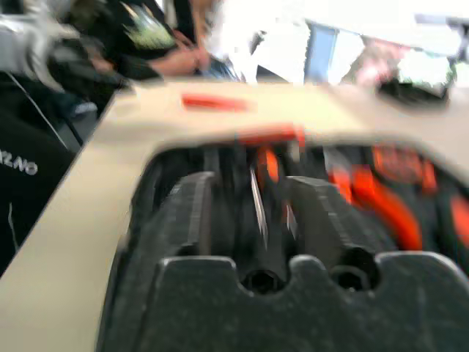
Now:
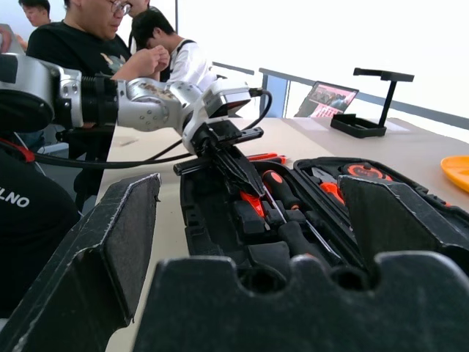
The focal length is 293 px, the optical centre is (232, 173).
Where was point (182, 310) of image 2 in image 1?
on the gripper
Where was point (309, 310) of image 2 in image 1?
on the gripper
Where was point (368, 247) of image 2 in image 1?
on the gripper
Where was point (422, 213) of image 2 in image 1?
on the gripper
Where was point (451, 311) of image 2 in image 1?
on the gripper
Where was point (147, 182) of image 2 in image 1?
on the gripper
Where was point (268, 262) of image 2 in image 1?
hidden
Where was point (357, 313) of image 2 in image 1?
on the gripper
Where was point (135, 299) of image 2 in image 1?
on the gripper
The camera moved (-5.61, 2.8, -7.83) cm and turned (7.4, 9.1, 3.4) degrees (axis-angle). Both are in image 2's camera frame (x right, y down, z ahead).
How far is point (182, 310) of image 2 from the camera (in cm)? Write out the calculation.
In image 1: it moves with the camera, so can't triangulate
Depth by eye ≈ 4.3 cm
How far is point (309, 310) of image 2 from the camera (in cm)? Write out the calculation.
In image 1: it moves with the camera, so can't triangulate
Depth by eye ≈ 4.3 cm
